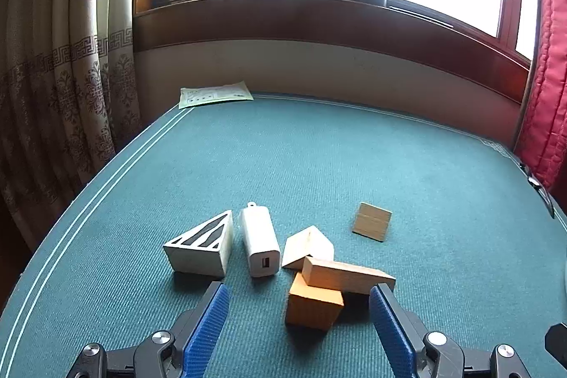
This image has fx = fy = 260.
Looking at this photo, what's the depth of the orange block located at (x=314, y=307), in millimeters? The camera is 134 millimeters from the orange block located at (x=314, y=307).
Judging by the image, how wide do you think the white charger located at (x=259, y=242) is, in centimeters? Around 2.2 centimeters, I'd say.
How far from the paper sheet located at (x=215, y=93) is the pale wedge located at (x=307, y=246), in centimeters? Approximately 42.3 centimeters.
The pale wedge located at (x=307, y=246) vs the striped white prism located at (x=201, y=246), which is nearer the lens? The closer one is the striped white prism.
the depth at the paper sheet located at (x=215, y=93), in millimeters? About 459 millimeters.
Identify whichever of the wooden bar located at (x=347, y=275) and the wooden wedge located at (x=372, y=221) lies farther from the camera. The wooden wedge is farther.
